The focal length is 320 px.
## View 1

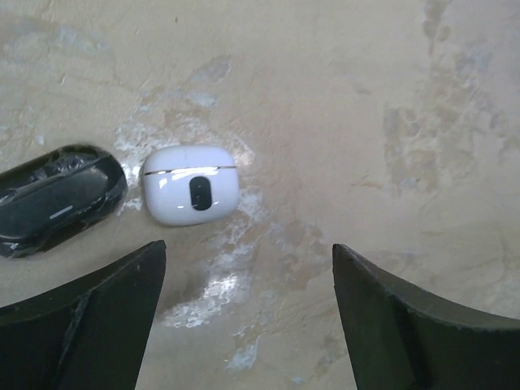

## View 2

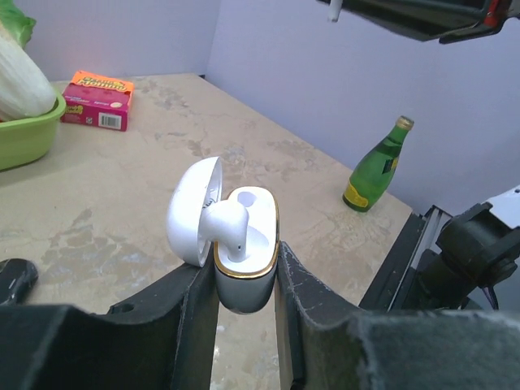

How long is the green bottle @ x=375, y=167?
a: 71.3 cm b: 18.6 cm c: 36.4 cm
b
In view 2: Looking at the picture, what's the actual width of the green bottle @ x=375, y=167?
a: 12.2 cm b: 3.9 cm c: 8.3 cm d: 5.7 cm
d
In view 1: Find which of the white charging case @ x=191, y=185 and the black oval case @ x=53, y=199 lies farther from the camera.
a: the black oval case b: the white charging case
b
